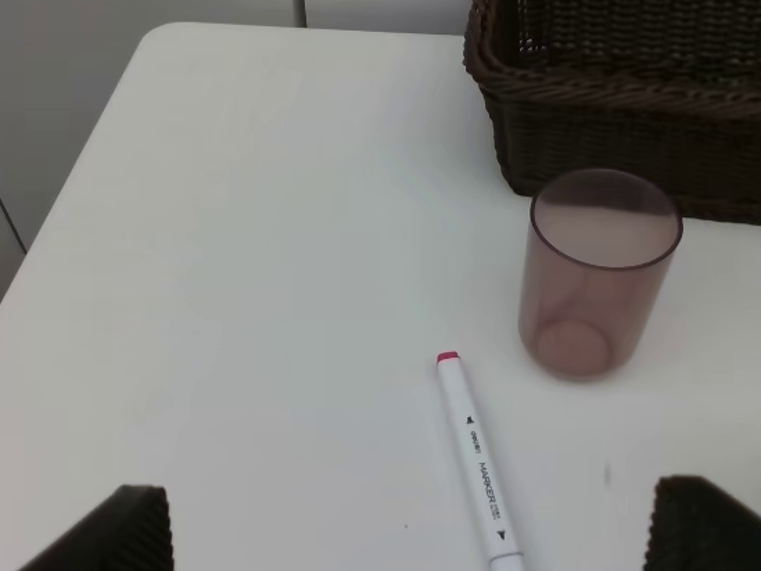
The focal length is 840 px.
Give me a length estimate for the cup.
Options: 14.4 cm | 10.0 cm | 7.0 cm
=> 10.0 cm
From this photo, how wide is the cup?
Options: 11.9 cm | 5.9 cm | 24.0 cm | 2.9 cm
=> 5.9 cm
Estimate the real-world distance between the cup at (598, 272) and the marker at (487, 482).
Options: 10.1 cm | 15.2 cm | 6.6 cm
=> 10.1 cm
